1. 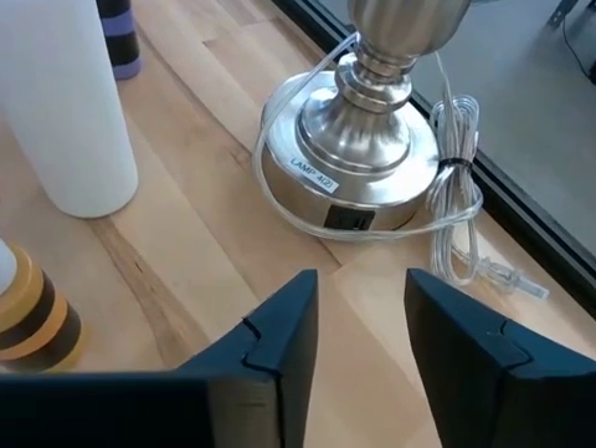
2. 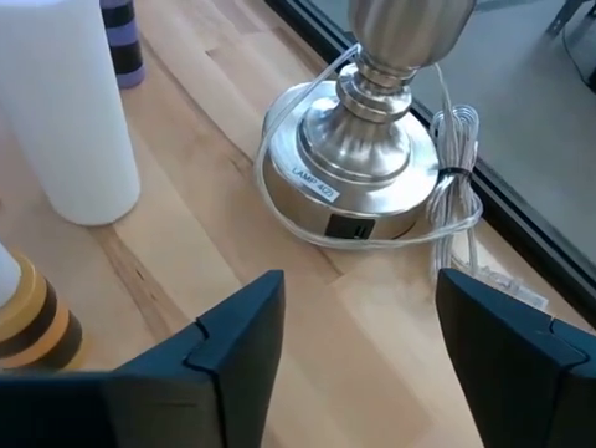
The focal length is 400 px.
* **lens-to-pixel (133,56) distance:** 0.298 m
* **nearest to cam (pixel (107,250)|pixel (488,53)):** pixel (107,250)
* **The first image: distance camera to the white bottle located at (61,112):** 0.181 m
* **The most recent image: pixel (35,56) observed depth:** 0.155 m
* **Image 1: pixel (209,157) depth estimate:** 0.285 m
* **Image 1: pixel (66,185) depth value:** 0.222 m
